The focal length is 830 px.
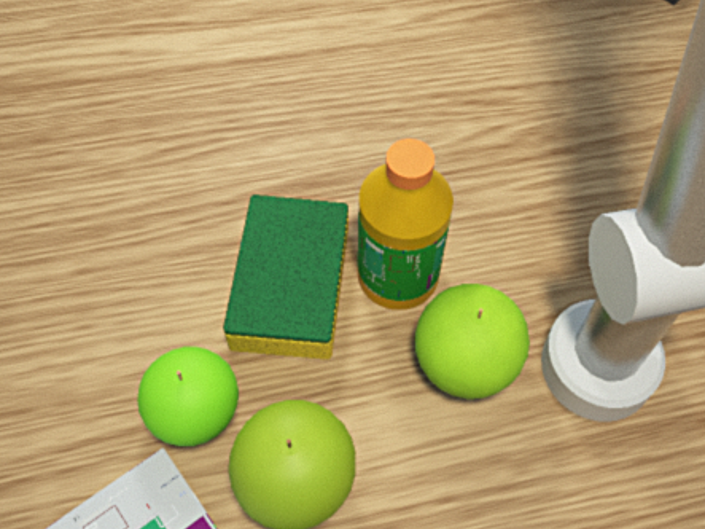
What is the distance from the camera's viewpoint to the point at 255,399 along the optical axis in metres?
0.59

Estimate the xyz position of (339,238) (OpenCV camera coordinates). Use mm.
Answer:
(-9, -20, 612)

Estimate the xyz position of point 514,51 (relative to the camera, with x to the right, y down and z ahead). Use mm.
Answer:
(150, -197, 753)

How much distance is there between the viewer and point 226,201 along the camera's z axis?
2.193 ft

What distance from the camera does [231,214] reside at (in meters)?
0.66

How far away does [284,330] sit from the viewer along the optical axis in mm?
575

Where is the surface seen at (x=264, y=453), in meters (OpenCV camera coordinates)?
(-0.050, 0.110, 0.497)

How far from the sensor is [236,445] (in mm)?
515

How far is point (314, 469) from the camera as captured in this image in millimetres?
494

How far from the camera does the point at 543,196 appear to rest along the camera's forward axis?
672 millimetres

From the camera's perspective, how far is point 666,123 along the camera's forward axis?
0.39 meters

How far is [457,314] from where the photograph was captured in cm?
54.1
